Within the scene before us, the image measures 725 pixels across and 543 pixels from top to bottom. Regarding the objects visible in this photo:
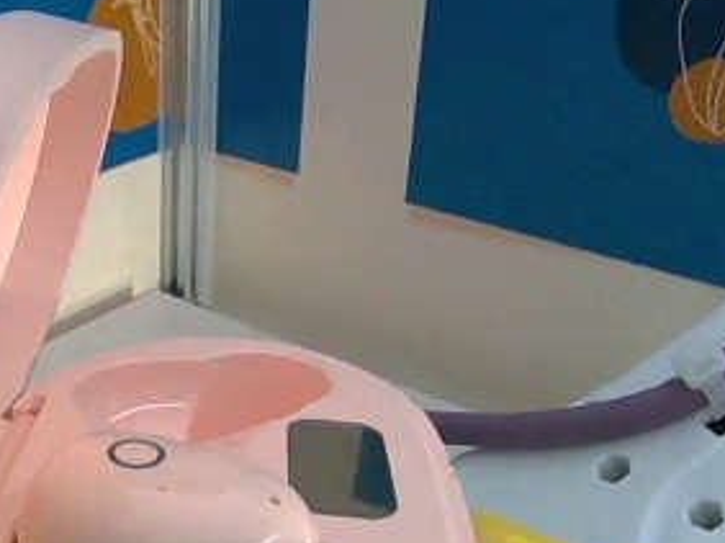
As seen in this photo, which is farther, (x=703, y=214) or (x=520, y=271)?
(x=520, y=271)

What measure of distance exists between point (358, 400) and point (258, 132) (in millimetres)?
875

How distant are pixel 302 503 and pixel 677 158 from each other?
0.742 meters

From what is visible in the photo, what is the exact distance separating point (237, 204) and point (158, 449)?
0.932 metres

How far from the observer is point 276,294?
100.5 cm

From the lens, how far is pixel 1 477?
0.078 meters

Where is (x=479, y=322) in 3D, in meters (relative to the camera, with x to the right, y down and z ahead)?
(0.096, 0.043, 0.897)

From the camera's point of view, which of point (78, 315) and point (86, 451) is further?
point (78, 315)

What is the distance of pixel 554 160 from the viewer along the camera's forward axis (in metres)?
0.819

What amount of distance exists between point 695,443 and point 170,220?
0.854m

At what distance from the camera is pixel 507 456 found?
0.696 ft

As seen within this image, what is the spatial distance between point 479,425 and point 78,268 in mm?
763

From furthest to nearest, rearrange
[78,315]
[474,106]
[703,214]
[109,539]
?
[78,315] → [474,106] → [703,214] → [109,539]

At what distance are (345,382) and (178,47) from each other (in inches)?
34.76

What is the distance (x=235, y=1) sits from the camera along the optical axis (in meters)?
0.922

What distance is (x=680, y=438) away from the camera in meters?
0.198

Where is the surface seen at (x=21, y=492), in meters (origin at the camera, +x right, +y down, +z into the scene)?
(-0.026, 0.017, 0.076)

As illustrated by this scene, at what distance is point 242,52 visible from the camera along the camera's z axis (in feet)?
3.069

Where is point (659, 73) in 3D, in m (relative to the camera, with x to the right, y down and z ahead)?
(0.210, -0.143, 0.759)

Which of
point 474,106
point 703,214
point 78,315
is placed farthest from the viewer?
point 78,315

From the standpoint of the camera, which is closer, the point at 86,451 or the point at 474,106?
the point at 86,451

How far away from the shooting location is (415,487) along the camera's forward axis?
83 mm

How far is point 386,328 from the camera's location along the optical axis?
3.117ft
